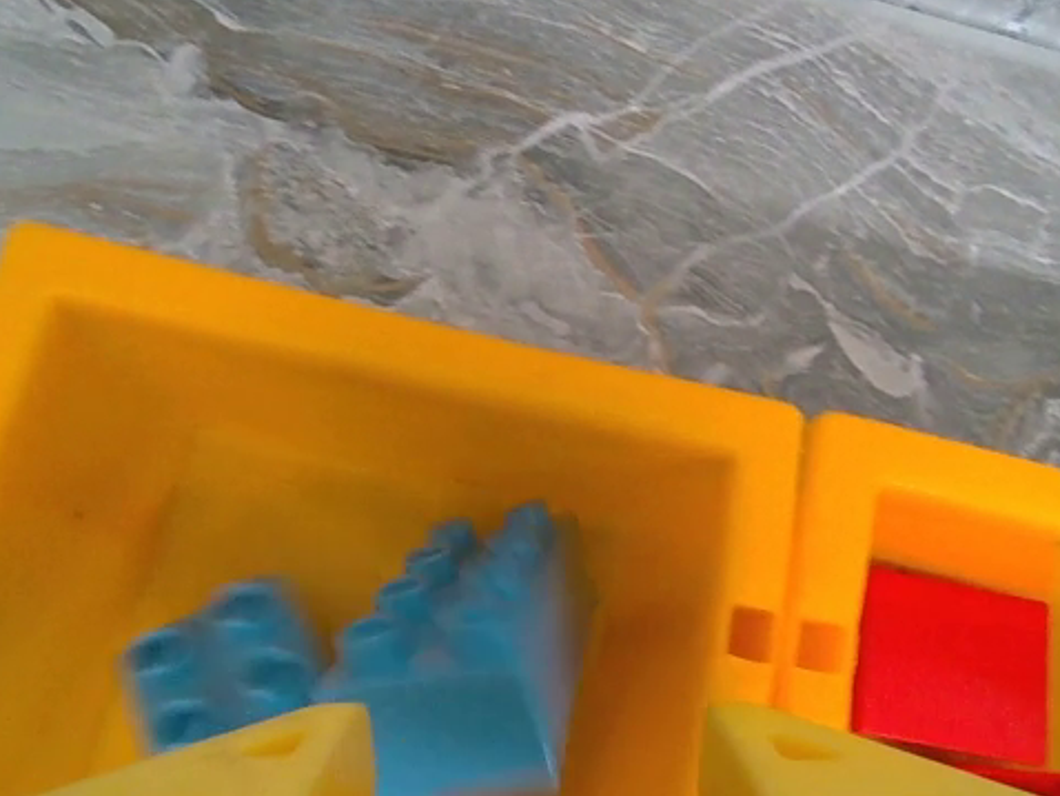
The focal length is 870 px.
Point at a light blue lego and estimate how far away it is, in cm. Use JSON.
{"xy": [464, 661], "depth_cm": 12.8}
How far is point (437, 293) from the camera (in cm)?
21.2
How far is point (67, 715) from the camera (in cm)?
15.9
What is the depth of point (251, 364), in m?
0.132
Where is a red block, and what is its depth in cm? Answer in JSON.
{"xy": [952, 655], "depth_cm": 16.7}
